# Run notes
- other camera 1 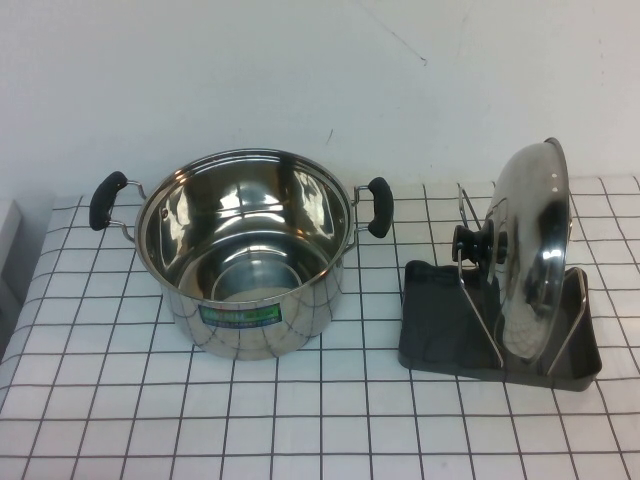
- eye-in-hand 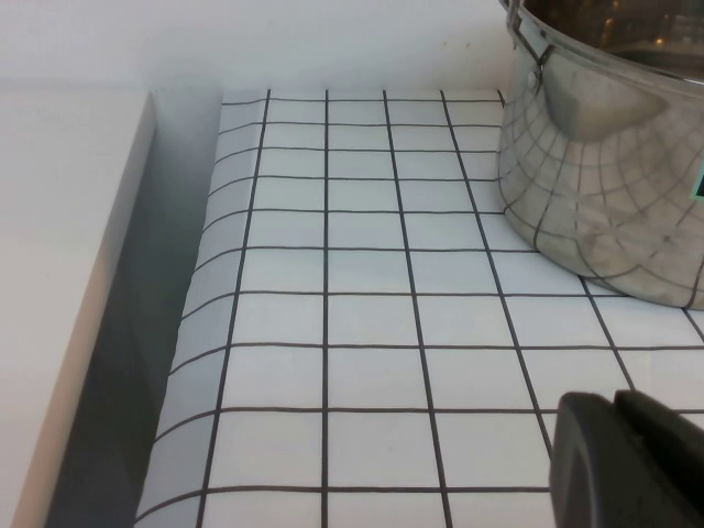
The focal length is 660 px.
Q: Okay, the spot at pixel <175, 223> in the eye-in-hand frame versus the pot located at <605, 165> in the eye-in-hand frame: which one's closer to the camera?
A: The pot located at <605, 165> in the eye-in-hand frame, it seems.
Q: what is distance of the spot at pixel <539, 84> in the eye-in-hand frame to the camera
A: Close to 34.5 cm.
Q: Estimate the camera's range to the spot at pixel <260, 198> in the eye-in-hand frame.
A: Close to 43.5 cm.
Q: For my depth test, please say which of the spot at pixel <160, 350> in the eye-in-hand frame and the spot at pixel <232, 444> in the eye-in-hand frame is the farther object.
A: That's the spot at pixel <160, 350> in the eye-in-hand frame.
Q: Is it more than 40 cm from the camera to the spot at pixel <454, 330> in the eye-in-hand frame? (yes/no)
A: No
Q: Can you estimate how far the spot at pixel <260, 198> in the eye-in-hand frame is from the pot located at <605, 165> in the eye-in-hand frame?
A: About 21.4 cm apart.
